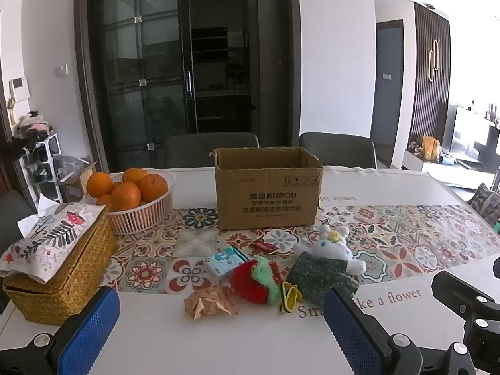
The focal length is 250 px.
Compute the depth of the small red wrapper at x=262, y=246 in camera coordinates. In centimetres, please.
Relative to the camera, the small red wrapper at x=262, y=246 sits at a depth of 49.7 cm.
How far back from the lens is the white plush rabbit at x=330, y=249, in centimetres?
In camera coordinates, the white plush rabbit at x=330, y=249 has a depth of 41.8 cm.
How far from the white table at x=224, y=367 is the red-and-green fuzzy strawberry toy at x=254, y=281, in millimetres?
The Euclidean distance from the red-and-green fuzzy strawberry toy at x=254, y=281 to the white table at x=224, y=367 measures 140 mm.
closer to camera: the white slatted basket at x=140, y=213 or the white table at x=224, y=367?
Between the white slatted basket at x=140, y=213 and the white table at x=224, y=367, the one that comes first in depth is the white table.
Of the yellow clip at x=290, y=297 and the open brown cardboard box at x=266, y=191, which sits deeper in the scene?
Of the yellow clip at x=290, y=297 and the open brown cardboard box at x=266, y=191, the one farther from the camera is the open brown cardboard box.
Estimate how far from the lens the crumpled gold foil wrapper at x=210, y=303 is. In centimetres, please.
The estimated depth of the crumpled gold foil wrapper at x=210, y=303 from the camera is 36.6 cm.
